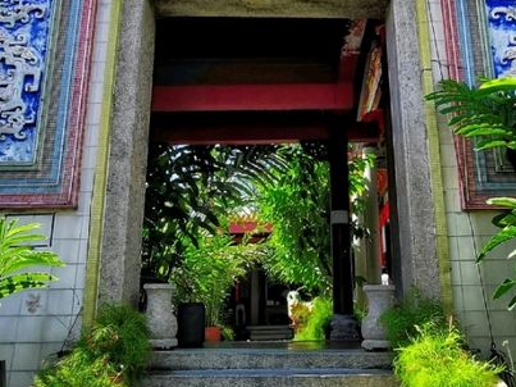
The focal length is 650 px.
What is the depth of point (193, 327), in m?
5.70
